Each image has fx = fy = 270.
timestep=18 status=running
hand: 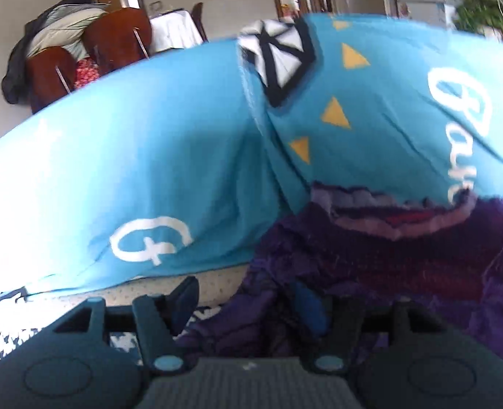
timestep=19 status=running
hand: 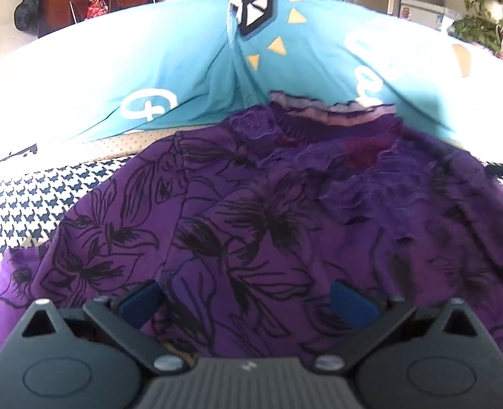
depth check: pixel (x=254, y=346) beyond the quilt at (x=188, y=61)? No
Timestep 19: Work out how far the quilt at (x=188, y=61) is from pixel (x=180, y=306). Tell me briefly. About 0.269 meters apart.
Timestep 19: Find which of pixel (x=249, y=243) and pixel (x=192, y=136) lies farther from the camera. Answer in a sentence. Pixel (x=192, y=136), it's more distant.
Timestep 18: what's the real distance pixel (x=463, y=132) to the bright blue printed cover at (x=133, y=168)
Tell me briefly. Just about 0.273 meters.
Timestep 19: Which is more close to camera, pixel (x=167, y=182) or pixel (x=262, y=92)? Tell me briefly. pixel (x=167, y=182)
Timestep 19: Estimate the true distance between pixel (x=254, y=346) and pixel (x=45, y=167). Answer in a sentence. I'd say 0.348 meters.
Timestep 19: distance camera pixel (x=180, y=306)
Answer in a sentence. The camera is 0.133 meters from pixel (x=180, y=306).
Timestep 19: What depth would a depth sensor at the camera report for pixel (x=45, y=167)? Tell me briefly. Estimated at 0.291 meters.
